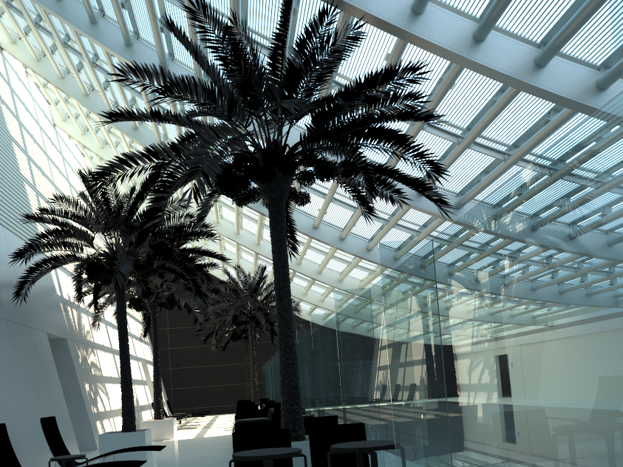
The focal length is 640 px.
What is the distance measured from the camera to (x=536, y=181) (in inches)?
159

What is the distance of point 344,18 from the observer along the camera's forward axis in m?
10.6

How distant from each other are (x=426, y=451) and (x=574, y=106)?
20.8 feet

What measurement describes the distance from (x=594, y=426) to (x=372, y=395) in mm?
5272

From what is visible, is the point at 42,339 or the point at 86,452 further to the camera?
the point at 86,452

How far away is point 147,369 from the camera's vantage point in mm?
33033

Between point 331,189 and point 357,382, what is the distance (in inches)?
382

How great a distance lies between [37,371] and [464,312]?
1188cm

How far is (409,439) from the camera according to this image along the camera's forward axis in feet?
18.4

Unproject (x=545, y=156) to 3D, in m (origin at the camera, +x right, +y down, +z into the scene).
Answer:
(1.36, -0.44, 3.94)

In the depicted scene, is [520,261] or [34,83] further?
[34,83]

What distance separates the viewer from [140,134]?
2165 centimetres

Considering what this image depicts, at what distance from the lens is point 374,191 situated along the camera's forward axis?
8.01 m

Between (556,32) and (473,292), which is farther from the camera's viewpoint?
(556,32)

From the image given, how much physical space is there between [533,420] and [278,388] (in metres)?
18.8

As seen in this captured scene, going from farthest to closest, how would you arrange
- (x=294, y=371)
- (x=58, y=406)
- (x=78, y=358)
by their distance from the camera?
(x=78, y=358)
(x=58, y=406)
(x=294, y=371)

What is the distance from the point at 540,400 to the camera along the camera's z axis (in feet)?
13.0

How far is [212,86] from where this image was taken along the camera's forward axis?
8452mm

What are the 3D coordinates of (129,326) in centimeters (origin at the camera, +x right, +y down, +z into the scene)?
(-895, 456, 3114)

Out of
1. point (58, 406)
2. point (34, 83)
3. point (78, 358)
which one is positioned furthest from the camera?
point (34, 83)

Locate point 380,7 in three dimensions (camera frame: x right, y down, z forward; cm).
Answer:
(97, -313, 979)

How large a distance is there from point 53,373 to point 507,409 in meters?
13.6

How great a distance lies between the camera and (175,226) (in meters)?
14.3
